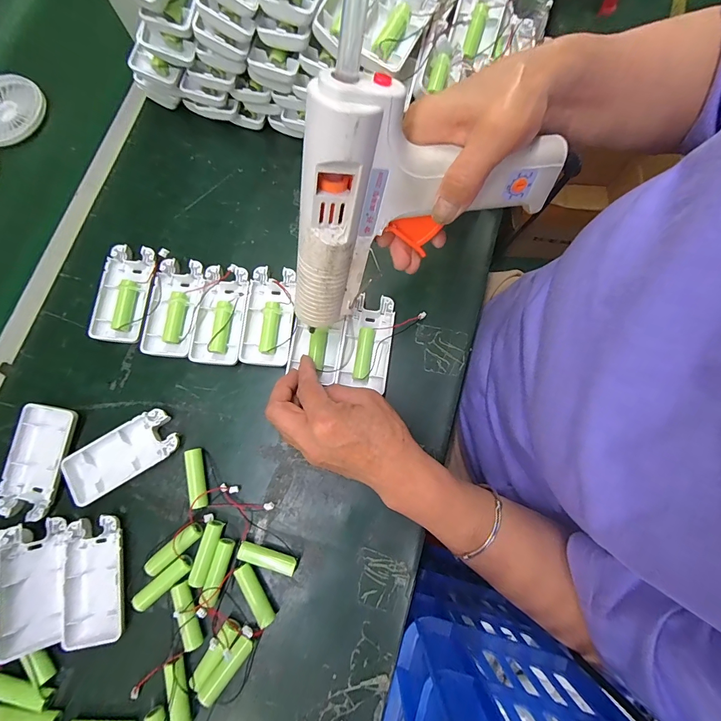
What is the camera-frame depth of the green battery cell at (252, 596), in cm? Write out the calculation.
Edge pixels: (239, 565), (269, 625)
Physical size parallel to the image plane ≈ 5.5 cm
Size in pixels = √((269 − 239)² + (625 − 565)²) = 67 px
Focal length ≈ 360 px
Depth = focal length × physical size ÷ size in pixels = 360 × 5.5 ÷ 67 = 29.6 cm
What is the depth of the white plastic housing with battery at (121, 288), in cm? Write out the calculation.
Edge pixels: (141, 246), (119, 343)
Physical size parallel to the image plane ≈ 9.4 cm
Size in pixels = √((141 − 119)² + (343 − 246)²) = 99 px
Depth = focal length × physical size ÷ size in pixels = 360 × 9.4 ÷ 99 = 34.2 cm
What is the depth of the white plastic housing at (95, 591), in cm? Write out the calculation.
Edge pixels: (87, 519), (87, 648)
Physical size parallel to the image plane ≈ 10.7 cm
Size in pixels = 648 − 519 = 129 px
Depth = focal length × physical size ÷ size in pixels = 360 × 10.7 ÷ 129 = 29.9 cm
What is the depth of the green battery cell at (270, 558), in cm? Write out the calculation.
Edge pixels: (238, 549), (296, 568)
Physical size parallel to the image plane ≈ 5.1 cm
Size in pixels = √((296 − 238)² + (568 − 549)²) = 61 px
Depth = focal length × physical size ÷ size in pixels = 360 × 5.1 ÷ 61 = 30.1 cm
